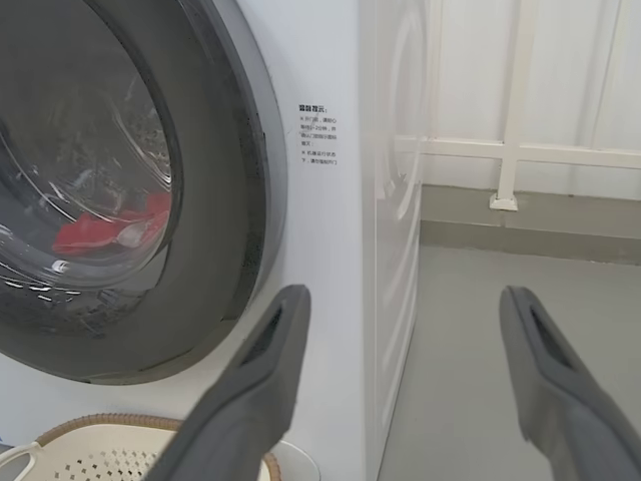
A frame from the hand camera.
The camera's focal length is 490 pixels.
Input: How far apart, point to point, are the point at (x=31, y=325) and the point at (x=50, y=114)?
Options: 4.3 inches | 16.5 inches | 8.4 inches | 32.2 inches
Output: 8.4 inches
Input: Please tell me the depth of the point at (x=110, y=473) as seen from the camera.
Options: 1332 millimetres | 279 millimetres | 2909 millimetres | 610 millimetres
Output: 610 millimetres
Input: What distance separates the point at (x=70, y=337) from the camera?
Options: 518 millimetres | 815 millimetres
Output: 518 millimetres
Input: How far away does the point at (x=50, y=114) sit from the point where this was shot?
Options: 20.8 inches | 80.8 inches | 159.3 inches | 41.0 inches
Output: 20.8 inches
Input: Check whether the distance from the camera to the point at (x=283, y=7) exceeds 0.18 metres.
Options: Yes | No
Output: Yes
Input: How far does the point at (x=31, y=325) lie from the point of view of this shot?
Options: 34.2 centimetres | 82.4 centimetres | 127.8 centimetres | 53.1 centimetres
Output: 53.1 centimetres
